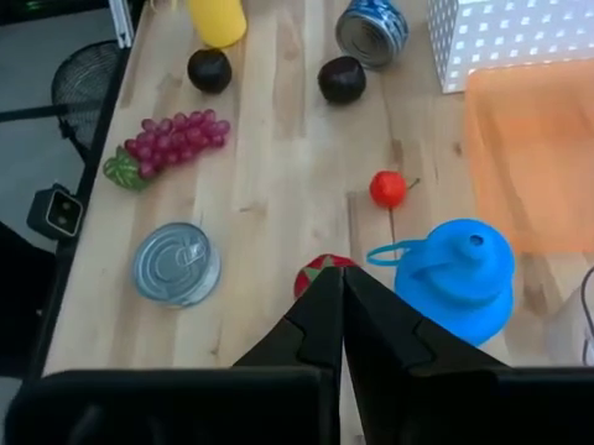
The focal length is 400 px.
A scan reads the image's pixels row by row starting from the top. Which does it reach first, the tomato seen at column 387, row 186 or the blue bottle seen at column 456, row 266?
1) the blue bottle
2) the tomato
2) the tomato

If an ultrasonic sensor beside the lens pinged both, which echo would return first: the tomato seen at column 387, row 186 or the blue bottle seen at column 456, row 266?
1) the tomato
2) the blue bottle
2) the blue bottle

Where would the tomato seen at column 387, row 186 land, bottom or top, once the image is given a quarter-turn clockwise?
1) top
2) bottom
2) bottom

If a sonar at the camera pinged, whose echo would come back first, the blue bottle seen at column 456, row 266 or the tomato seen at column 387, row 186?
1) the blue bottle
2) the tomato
1) the blue bottle

